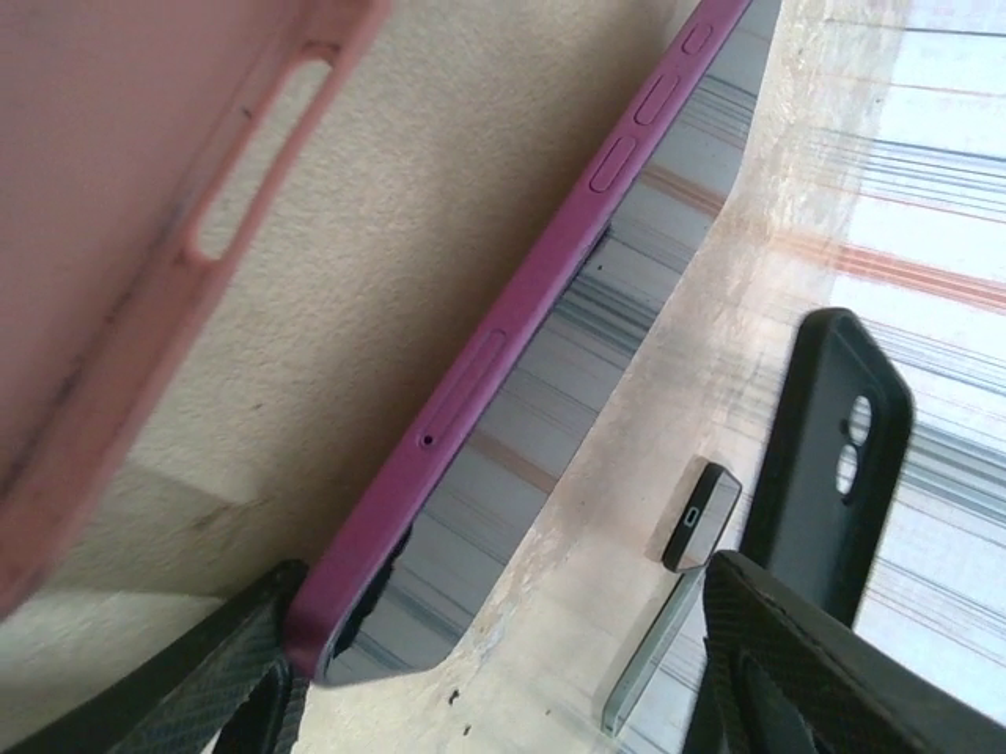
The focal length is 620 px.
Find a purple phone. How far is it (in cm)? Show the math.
Location: (403, 580)
Edge pixels: (331, 684), (768, 44)
Apparent size = sqrt((768 - 331)^2 + (684 - 44)^2) = 775 px
Physical size: about 12.9 cm
Distance = focal length * physical size / apparent size = 620 * 12.9 / 775 = 10.3 cm
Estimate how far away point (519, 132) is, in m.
0.098
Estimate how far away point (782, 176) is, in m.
0.253
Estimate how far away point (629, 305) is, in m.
0.112
